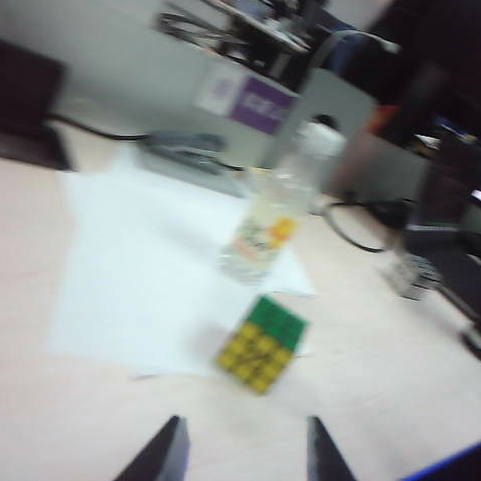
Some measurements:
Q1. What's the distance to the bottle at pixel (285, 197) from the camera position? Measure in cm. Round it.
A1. 51 cm

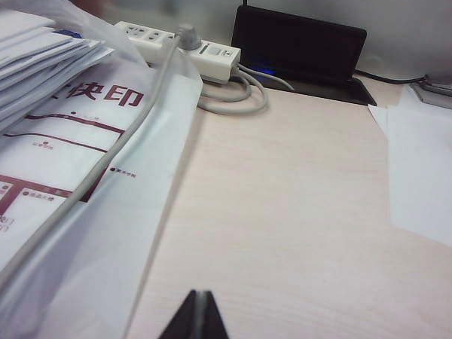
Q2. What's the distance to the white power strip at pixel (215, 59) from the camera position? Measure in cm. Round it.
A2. 47 cm

